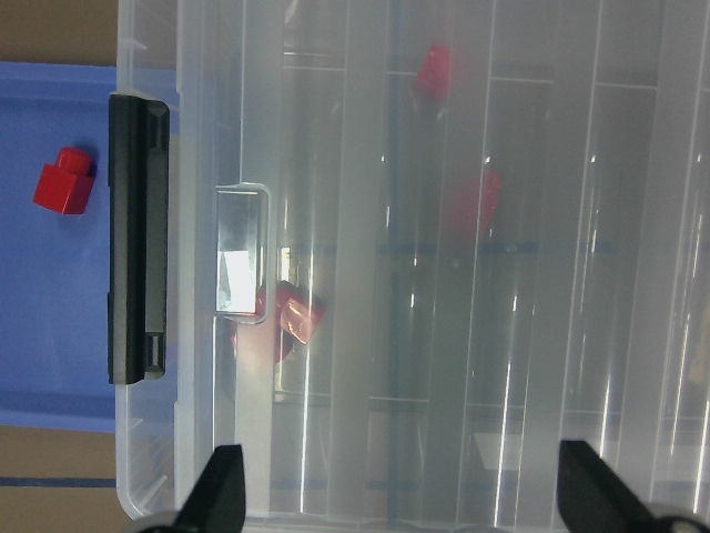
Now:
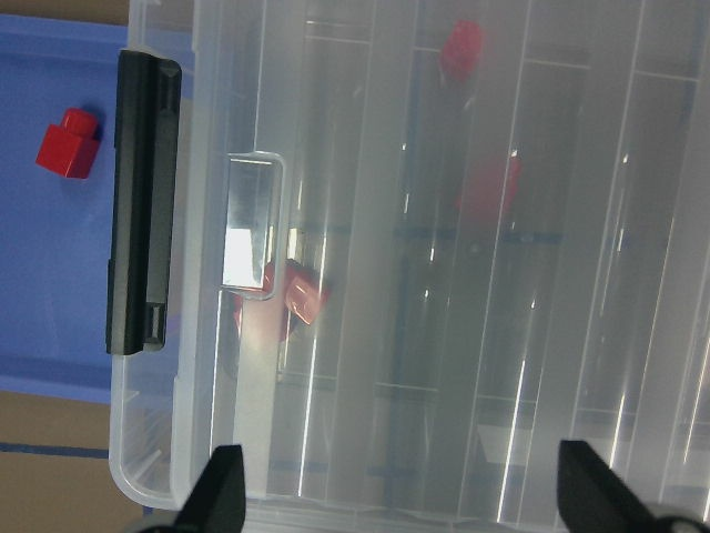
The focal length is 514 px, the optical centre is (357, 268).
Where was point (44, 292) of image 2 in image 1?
[45, 327]
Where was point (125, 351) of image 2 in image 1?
[128, 380]
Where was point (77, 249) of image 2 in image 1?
[75, 283]
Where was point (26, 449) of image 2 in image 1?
[33, 481]
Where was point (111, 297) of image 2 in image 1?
[112, 328]
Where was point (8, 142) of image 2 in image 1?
[4, 185]
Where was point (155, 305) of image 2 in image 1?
[154, 335]
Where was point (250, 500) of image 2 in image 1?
[252, 518]
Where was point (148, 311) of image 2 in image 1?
[147, 340]
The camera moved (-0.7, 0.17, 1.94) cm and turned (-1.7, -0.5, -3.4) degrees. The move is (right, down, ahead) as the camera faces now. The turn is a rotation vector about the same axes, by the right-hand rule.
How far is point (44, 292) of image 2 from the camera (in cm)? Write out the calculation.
Match in image 1: (45, 327)
Lens distortion: small
With the camera's turn undone = (45, 327) rotated by (1.7, 0.5, 3.4) degrees = (49, 293)
Disparity in x = 49 - 44 = 5 px, too small to triangulate
Depth by eye ≈ 47.7 cm
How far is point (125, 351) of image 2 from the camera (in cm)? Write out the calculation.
Match in image 1: (128, 380)
Lens distortion: small
With the camera's turn undone = (128, 380) rotated by (1.7, 0.5, 3.4) degrees = (129, 350)
Disparity in x = 129 - 125 = 4 px, too small to triangulate
Depth by eye ≈ 30.0 cm
